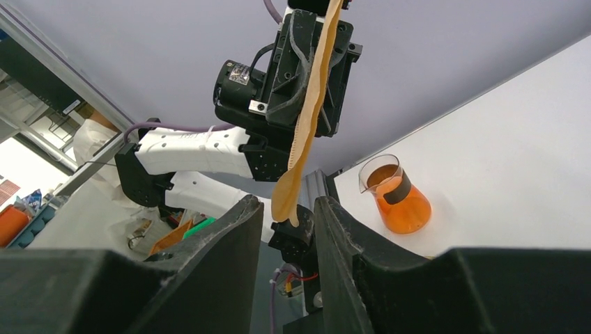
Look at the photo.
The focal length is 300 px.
Prompt: Need to know if the point at column 349, row 300 is further from the camera than the point at column 279, row 87. Answer yes or no.
Response: no

Prompt: i need the depth for the point at column 450, row 96
Response: roughly 0.719 m

Prompt: I need the depth offset of the point at column 390, row 13 relative to the point at column 588, row 220, please.
Response: roughly 0.229 m

